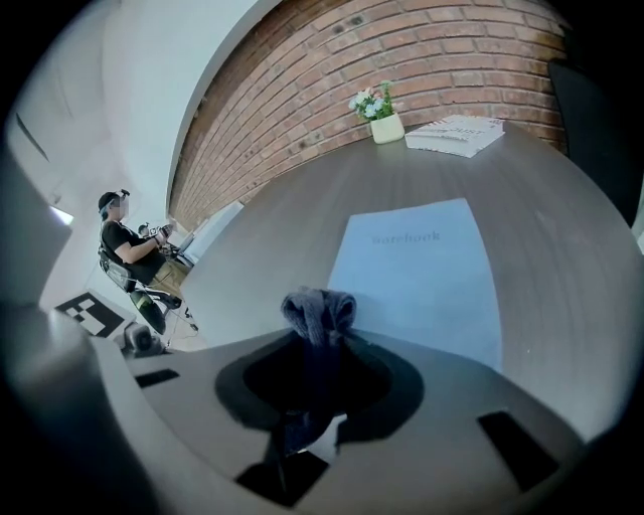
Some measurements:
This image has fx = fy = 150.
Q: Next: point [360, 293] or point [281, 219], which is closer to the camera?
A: Point [360, 293] is the nearer one.
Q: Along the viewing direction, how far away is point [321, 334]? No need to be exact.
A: 0.08 m, roughly.
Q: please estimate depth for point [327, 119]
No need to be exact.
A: Looks like 0.51 m.
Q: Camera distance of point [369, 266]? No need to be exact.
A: Estimated at 0.15 m.
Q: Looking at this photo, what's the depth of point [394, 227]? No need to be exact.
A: The camera is 0.16 m from point [394, 227].
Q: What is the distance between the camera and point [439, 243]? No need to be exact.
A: Maybe 0.12 m.
